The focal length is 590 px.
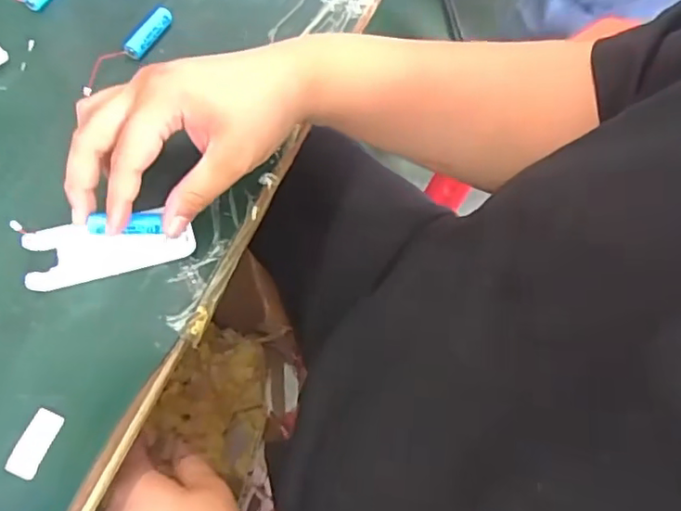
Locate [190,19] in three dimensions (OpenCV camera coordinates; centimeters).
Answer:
(-12.4, -19.6, 47.4)

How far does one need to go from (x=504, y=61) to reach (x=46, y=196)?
1.073 feet

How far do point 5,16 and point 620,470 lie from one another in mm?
514

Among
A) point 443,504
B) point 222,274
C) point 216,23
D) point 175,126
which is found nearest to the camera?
point 443,504

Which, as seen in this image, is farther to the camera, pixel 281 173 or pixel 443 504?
pixel 281 173

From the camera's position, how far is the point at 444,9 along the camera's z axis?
1.601 metres

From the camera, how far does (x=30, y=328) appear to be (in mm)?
350

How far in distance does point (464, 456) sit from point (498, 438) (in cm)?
1.9

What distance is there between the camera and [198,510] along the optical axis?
13.98 inches

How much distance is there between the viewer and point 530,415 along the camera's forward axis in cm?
22.9

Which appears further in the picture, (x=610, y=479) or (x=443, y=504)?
(x=443, y=504)

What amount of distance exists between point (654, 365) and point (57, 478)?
0.974ft

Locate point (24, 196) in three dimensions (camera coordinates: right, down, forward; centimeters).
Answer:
(-21.8, -4.1, 39.4)

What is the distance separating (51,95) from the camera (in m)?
0.429

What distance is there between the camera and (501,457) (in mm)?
229

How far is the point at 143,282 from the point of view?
37.4cm

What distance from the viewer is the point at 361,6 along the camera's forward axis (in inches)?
19.75

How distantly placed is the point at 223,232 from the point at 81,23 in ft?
0.745

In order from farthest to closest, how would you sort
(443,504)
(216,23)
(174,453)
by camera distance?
(174,453) → (216,23) → (443,504)

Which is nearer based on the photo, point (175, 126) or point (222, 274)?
point (175, 126)

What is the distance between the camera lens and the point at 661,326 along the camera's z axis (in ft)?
0.673

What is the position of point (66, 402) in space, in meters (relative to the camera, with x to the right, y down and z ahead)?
(-0.158, 0.085, 0.334)

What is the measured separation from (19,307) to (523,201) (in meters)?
0.305
